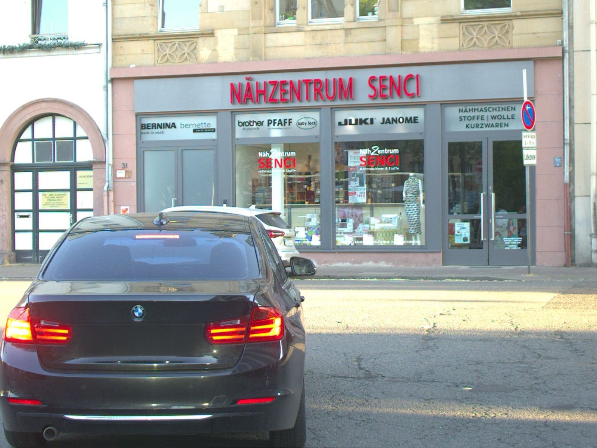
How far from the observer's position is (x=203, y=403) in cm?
665

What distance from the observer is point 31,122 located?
102 feet

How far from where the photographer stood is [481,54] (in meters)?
27.4

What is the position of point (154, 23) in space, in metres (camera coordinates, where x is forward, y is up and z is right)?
(30.01, 4.68, -3.39)

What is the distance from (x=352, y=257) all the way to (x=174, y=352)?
862 inches

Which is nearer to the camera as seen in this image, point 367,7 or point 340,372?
point 340,372

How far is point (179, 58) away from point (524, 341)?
728 inches

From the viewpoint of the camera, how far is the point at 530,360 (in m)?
11.5

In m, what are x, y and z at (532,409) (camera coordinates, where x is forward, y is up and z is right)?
(9.11, -1.31, 1.66)

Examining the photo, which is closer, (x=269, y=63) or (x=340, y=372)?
(x=340, y=372)

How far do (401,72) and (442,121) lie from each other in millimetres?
1407

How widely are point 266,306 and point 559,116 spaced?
21.1 meters

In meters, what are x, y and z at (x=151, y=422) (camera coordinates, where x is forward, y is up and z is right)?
(6.67, -1.03, -0.77)

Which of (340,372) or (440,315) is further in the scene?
(440,315)

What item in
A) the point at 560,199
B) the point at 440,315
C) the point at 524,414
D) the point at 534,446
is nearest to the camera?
the point at 534,446

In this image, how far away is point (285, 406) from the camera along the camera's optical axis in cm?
675

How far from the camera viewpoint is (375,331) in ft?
44.7

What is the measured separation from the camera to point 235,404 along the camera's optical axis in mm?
6723

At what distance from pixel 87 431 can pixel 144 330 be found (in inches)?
24.0

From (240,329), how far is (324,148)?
25.6 m

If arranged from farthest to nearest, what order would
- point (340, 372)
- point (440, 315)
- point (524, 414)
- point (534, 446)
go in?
1. point (440, 315)
2. point (340, 372)
3. point (524, 414)
4. point (534, 446)

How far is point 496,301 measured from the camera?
56.8 feet

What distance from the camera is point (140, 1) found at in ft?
98.8
